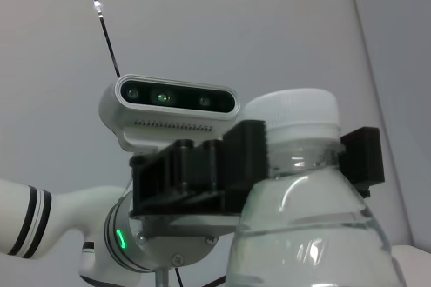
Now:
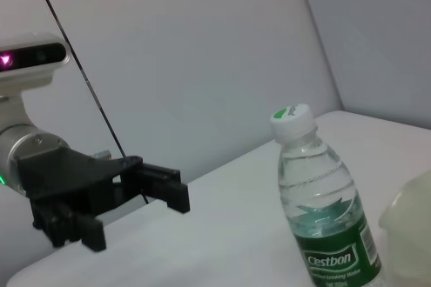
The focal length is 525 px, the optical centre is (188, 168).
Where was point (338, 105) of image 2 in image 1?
[408, 239]
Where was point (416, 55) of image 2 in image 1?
out of view
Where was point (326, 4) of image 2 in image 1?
[407, 136]
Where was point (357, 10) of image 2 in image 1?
out of view
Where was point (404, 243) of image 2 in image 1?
out of view
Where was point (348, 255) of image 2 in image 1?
out of view
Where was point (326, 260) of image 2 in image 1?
out of view
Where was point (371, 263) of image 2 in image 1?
out of view
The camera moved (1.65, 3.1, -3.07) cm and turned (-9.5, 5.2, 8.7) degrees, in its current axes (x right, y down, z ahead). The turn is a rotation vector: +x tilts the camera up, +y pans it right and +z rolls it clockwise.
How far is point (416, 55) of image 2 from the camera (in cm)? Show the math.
In image 1: out of view, so can't triangulate
Depth ≈ 66.3 cm
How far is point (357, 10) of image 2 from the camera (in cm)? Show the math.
In image 1: out of view, so can't triangulate
Depth ≈ 73.0 cm
